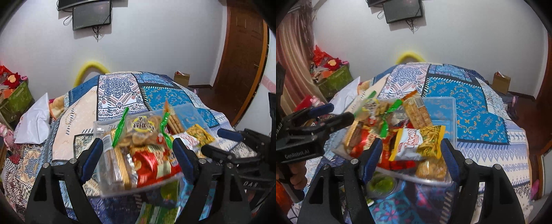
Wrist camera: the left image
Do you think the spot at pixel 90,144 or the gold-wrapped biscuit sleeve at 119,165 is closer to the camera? gold-wrapped biscuit sleeve at 119,165
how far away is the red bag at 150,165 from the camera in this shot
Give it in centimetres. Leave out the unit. 15.7
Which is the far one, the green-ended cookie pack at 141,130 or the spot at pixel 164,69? spot at pixel 164,69
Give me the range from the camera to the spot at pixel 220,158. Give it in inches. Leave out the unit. 3.6
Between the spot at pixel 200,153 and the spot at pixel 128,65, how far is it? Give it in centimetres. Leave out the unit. 121.9
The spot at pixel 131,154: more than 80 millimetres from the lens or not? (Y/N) Y
